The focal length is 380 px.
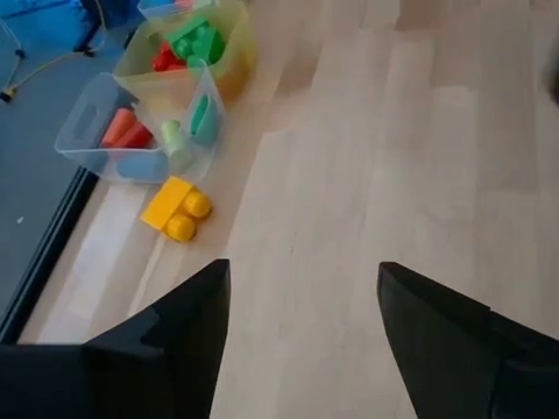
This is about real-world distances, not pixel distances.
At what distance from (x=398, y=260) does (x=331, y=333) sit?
89 millimetres

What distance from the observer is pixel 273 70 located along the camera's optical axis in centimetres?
52.9

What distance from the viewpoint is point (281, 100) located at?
0.493 m

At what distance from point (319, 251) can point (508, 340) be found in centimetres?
30.6

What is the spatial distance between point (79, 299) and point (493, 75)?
527mm

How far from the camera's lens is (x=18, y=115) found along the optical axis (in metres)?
2.515

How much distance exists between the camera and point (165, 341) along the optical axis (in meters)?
0.061

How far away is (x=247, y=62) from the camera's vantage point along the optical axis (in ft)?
1.702

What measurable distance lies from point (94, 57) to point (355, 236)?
279.3cm

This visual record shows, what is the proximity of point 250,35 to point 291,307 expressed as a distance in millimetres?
378

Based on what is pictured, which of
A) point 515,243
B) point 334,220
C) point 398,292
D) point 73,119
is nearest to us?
point 398,292

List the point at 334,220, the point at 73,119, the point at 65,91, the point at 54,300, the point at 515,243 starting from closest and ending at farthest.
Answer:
the point at 515,243 → the point at 334,220 → the point at 54,300 → the point at 73,119 → the point at 65,91

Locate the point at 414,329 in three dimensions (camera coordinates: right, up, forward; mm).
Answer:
(30, -27, 86)

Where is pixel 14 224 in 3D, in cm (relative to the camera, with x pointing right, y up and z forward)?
(-143.7, -8.0, 195.5)

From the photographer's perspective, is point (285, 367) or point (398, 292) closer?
point (398, 292)

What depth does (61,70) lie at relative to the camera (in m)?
2.628

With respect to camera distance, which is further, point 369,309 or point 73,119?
point 73,119

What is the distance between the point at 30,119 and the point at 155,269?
261.9 centimetres

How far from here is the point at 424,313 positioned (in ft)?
0.265

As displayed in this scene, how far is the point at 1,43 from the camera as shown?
126.52 inches

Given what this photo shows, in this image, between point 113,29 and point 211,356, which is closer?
point 211,356

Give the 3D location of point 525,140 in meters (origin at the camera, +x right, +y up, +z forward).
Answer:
(0.230, 0.065, 0.363)

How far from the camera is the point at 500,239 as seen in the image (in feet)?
1.065
